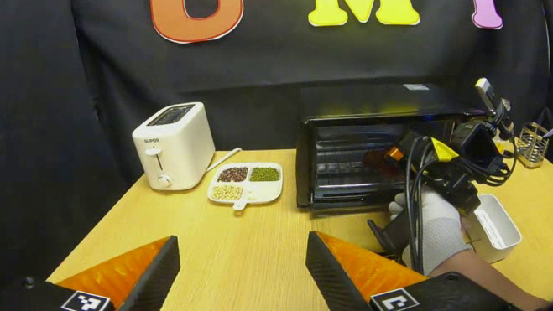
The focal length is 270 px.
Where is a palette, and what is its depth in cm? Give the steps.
Pixel: (245, 183)
Edges: (208, 188), (282, 185)
Size in the image = √((282 - 208)² + (188 - 185)²) = 74 px
True size ≈ 15.0 cm
Distance = focal length · true size / size in the image = 270 · 15.0 / 74 = 54.7 cm
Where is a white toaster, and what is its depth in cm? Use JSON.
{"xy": [170, 137], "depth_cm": 50.3}
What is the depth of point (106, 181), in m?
0.779
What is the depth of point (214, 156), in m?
0.703
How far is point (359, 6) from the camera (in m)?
0.614
